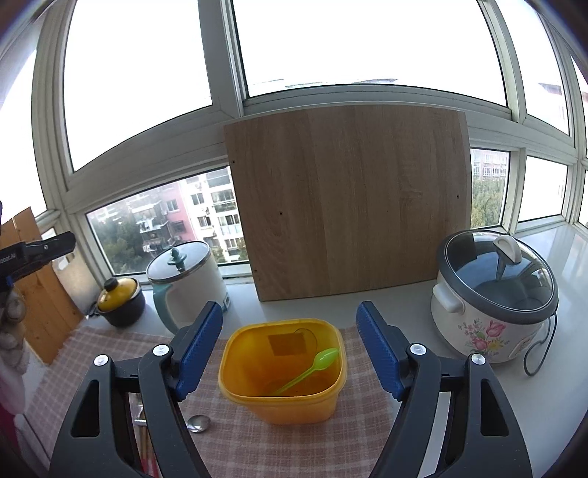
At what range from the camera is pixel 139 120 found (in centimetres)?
43.6

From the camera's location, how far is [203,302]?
0.46 m

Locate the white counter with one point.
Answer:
(515,397)

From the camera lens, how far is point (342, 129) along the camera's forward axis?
388mm

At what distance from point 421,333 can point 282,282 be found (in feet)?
1.06

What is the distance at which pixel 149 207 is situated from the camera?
0.59 meters

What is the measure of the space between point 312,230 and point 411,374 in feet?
1.34

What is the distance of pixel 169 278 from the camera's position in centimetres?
40.3

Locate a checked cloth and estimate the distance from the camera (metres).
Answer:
(257, 434), 0.250 metres

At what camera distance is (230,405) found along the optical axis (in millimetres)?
299

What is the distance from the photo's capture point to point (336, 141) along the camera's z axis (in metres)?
0.40

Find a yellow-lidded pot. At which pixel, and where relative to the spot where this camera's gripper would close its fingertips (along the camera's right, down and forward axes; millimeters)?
(119, 300), offset (-453, 111, 335)

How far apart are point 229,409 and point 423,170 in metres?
0.58

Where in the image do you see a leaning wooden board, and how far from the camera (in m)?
(349, 199), 0.435 m

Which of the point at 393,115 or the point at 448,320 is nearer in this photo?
the point at 448,320

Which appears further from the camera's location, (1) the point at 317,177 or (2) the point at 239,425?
(1) the point at 317,177

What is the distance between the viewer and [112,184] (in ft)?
1.57

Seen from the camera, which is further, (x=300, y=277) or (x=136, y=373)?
(x=300, y=277)

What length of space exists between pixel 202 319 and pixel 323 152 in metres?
0.39

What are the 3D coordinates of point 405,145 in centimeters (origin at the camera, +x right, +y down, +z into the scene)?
(23.6, -20.3, 38.5)

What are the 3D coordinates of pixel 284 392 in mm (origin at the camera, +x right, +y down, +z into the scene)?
(-9, 242, 313)

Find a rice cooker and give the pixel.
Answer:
[493, 294]

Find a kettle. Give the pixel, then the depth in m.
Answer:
(187, 283), 0.423 m
